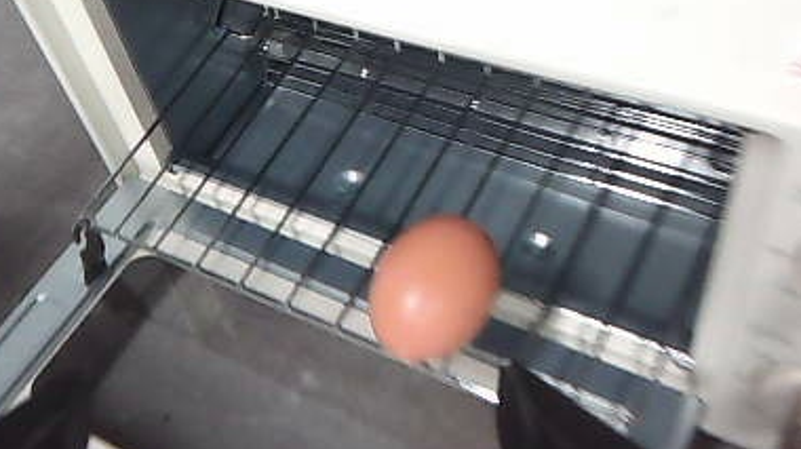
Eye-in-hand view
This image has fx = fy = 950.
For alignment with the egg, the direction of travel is right.
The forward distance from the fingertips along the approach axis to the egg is 199 mm.
